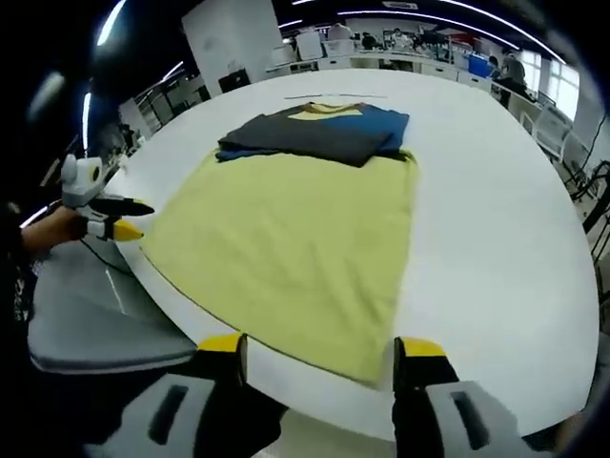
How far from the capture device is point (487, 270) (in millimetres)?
121

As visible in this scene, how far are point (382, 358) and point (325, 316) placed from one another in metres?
0.049

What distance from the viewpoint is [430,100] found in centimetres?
34.5

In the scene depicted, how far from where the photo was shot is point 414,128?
26.1cm

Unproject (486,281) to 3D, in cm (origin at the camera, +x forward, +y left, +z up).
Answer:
(11.7, -13.8, -3.0)

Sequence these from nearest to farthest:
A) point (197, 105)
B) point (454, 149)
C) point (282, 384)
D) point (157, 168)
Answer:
point (282, 384), point (454, 149), point (157, 168), point (197, 105)

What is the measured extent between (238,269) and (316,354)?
0.099 metres

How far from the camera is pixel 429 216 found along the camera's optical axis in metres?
0.163

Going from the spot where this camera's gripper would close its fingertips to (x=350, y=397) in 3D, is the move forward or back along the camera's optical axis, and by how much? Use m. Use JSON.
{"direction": "back", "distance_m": 0.029}

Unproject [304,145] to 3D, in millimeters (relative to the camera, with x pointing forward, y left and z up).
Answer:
(261, 16, 141)

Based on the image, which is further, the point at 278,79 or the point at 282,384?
the point at 278,79

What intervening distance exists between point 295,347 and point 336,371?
0.032 m

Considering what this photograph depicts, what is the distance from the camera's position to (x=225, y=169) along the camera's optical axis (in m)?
0.281

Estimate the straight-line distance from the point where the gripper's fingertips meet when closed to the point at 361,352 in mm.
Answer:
27

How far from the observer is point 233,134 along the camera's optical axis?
32.6 centimetres

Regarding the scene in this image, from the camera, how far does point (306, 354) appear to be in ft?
0.394

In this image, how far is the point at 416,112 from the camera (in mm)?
302

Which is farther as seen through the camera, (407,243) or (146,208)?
(146,208)

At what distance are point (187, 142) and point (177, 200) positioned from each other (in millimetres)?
365

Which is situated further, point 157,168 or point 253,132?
point 157,168

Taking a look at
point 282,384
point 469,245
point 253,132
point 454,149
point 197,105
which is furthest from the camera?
point 197,105

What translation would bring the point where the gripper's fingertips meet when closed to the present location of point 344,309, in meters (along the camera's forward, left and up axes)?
(0.006, -0.009, 0.010)

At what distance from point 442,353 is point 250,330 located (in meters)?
0.129

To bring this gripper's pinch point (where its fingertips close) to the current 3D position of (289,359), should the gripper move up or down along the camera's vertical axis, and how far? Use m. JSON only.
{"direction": "down", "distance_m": 0.023}

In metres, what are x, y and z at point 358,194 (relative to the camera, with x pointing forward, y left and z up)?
(0.193, -0.043, 0.050)

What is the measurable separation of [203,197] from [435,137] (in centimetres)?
35.8

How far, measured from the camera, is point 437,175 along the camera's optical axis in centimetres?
19.1
